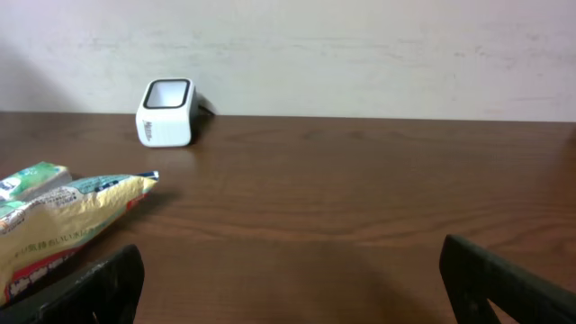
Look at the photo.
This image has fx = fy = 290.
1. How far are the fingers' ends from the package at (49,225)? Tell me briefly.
Around 10.1 inches to the package at (49,225).
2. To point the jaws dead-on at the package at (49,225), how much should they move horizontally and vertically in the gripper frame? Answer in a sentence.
It's 8.0 inches to the left and 3.3 inches down.
